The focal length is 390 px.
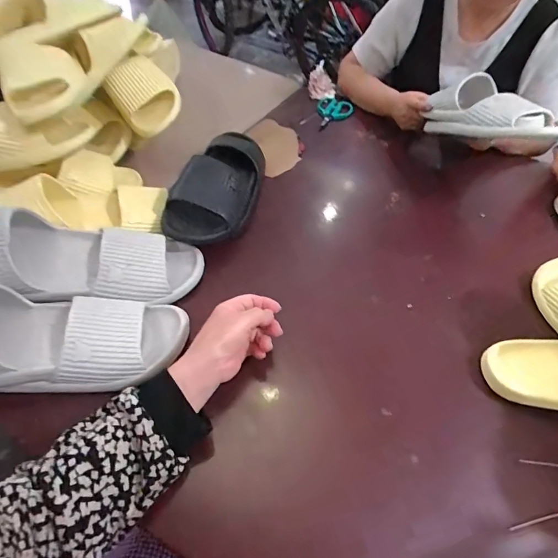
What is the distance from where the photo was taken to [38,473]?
1.103 ft

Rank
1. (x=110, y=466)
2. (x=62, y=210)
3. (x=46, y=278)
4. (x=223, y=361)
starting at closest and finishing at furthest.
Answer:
(x=110, y=466) < (x=223, y=361) < (x=46, y=278) < (x=62, y=210)

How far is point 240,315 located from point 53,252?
28.4 cm

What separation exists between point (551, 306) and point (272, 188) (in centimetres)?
52.7

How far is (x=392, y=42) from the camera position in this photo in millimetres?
997

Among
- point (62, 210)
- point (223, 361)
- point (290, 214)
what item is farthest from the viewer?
point (290, 214)

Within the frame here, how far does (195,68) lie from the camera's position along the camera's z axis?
106.8 centimetres

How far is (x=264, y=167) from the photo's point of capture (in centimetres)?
77.4

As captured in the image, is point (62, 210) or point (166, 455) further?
point (62, 210)

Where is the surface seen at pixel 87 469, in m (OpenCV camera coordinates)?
(-0.171, 0.170, 0.351)

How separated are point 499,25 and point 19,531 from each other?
1.159m

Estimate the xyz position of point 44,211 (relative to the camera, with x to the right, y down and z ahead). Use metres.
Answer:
(-0.328, -0.094, 0.550)

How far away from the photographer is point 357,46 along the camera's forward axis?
3.450ft

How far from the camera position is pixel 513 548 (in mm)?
397

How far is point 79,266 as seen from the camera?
552 mm

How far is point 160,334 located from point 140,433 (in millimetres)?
135

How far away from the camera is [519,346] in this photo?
1.723 feet

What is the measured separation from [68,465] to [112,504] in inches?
2.07

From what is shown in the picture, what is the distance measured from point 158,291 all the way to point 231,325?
155mm

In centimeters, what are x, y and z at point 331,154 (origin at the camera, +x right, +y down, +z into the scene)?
(11.7, -27.6, 87.4)

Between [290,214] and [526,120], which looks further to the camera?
[290,214]

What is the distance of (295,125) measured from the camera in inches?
37.29

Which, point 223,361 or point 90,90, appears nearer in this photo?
point 223,361
